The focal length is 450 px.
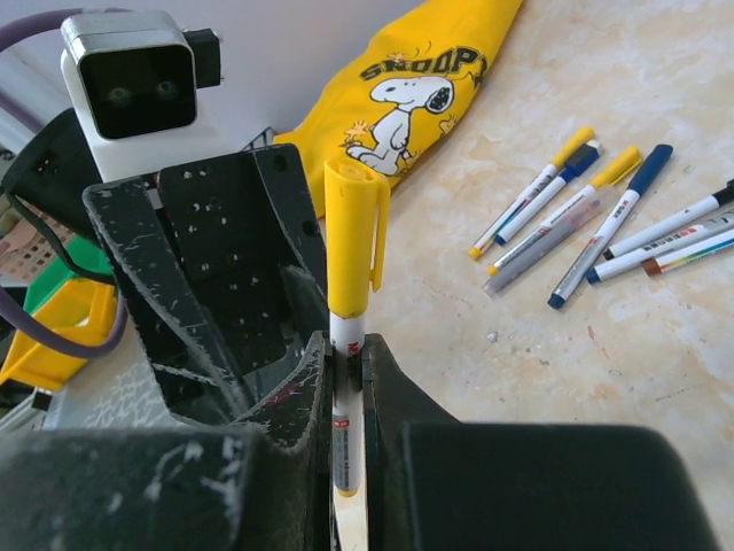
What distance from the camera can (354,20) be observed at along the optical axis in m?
0.68

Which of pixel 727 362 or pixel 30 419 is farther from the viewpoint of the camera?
pixel 30 419

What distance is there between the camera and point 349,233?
10.4 cm

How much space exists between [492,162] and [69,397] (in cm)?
70.7

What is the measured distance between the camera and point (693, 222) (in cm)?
28.8

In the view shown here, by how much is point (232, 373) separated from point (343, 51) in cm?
68.2

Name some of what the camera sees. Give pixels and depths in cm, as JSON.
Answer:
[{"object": "cap", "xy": [346, 241], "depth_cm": 10.5}]

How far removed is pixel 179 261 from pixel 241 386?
0.07 metres

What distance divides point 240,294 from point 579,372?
0.704 feet

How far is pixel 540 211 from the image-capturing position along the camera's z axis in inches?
14.25

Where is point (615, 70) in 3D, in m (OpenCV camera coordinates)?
(0.219, -0.184, 0.392)

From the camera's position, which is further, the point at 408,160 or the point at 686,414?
the point at 408,160

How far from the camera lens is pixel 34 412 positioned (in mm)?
719

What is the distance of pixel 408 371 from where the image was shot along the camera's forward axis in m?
0.36

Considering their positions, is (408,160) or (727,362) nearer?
(727,362)

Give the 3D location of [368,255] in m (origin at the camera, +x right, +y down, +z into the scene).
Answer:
(0.000, -0.006, 0.109)

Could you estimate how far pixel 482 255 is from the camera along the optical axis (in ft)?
1.23

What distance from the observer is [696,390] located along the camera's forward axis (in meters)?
0.24
